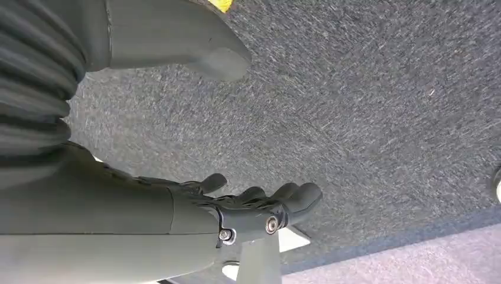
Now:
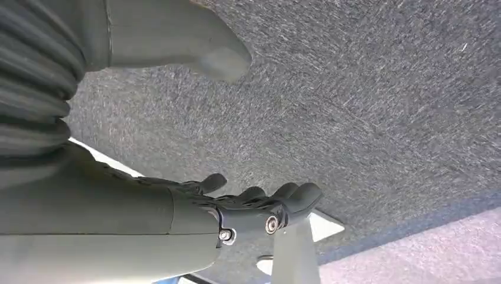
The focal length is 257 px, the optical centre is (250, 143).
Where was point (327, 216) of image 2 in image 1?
[296, 229]
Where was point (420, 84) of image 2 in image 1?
[392, 119]
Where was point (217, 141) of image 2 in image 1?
[196, 147]
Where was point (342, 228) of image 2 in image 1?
[308, 242]
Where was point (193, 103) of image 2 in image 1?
[176, 107]
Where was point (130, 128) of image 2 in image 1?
[109, 122]
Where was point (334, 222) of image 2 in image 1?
[301, 235]
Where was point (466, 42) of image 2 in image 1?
[434, 88]
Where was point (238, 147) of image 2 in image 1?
[216, 154]
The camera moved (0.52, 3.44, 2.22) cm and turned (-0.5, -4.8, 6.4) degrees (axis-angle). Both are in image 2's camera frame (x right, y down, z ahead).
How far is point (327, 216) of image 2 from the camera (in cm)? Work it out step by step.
Same point in image 1: (296, 229)
Lens distortion: small
Without the rotation = (296, 229) rotated by (0.5, 4.8, -6.4) degrees = (328, 221)
Shift in y = 221 - 216 = 5 px, too small to triangulate
Depth ≈ 144.0 cm
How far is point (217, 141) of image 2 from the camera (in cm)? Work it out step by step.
Same point in image 1: (196, 147)
Lens distortion: small
Without the rotation = (196, 147) rotated by (0.5, 4.8, -6.4) degrees = (219, 149)
Shift in y = 149 - 141 = 8 px, too small to triangulate
Depth ≈ 117.9 cm
